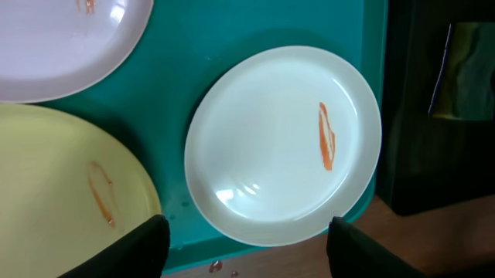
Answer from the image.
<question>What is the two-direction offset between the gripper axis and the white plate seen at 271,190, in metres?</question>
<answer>In the gripper frame, pointing the fingers straight at the white plate seen at 271,190 calls for a shift of 0.022 metres to the right and 0.083 metres down.</answer>
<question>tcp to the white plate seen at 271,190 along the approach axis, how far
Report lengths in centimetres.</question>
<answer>13.2 centimetres.</answer>
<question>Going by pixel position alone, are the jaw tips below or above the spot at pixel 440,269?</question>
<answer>The jaw tips appear above the spot at pixel 440,269 in the shot.</answer>
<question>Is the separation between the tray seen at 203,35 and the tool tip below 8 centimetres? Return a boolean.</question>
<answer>False</answer>
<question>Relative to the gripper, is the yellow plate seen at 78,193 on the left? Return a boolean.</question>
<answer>True</answer>
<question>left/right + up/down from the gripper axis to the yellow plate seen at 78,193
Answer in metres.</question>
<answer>It's 0.138 metres to the left and 0.056 metres down.</answer>
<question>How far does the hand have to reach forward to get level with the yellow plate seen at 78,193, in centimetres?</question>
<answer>Around 9.1 centimetres forward.</answer>
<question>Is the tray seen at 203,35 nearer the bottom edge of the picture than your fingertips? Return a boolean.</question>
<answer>False.</answer>
